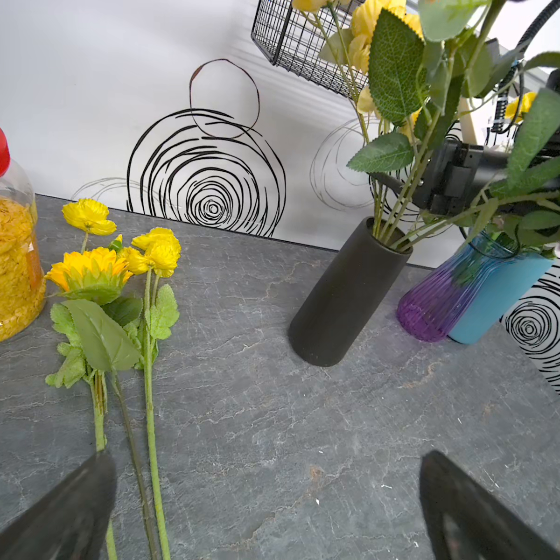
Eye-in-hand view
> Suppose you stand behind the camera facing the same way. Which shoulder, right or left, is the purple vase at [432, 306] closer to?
Right.
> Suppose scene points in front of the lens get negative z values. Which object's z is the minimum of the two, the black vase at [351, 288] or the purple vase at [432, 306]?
The purple vase.
